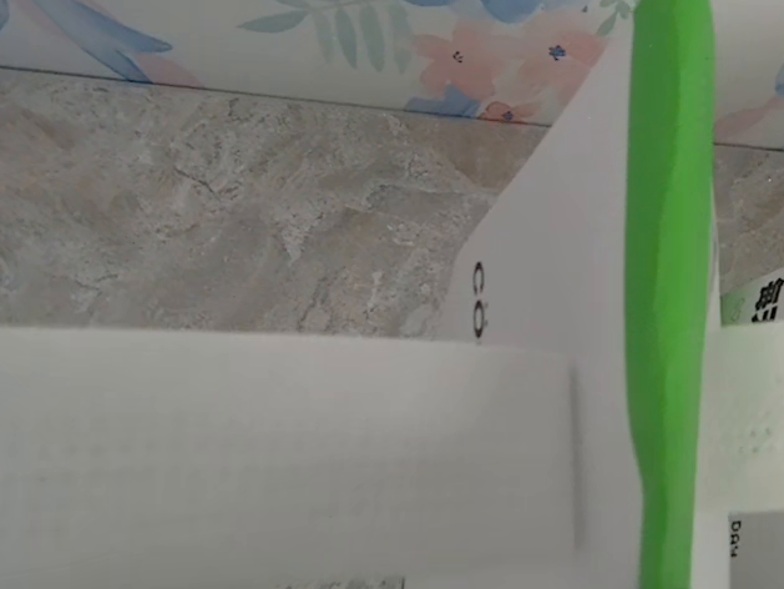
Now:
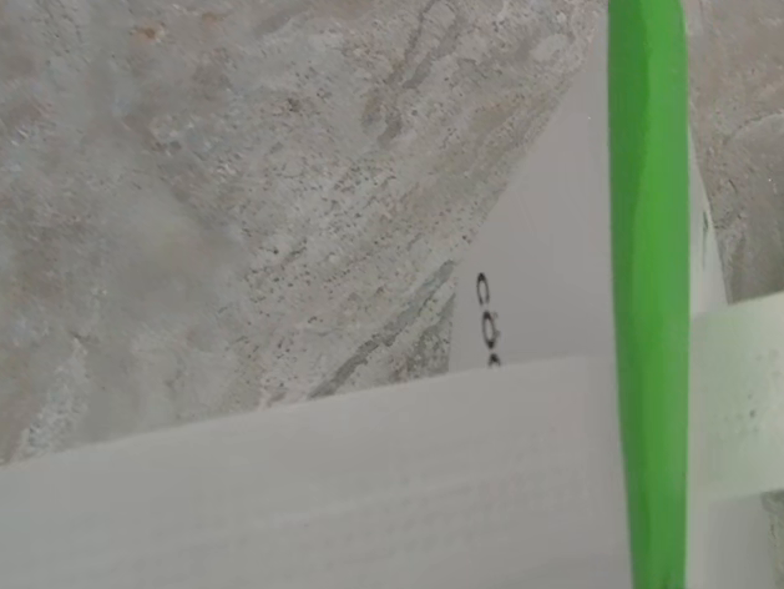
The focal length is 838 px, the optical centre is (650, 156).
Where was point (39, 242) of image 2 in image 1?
out of view
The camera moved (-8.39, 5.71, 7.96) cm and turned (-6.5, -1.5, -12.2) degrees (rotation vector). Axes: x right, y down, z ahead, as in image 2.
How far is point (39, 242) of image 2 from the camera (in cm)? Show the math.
Match in image 1: out of view, so can't triangulate
Depth ~ 30.5 cm
